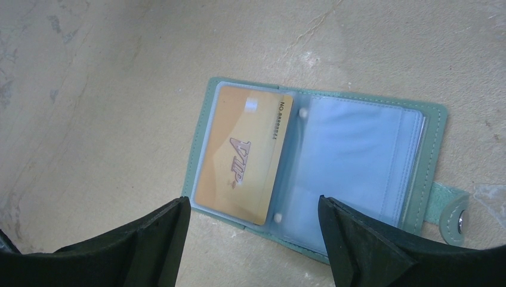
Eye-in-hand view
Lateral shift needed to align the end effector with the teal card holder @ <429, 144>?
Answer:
right by 10 centimeters
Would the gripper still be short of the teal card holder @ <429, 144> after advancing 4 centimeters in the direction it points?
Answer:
no
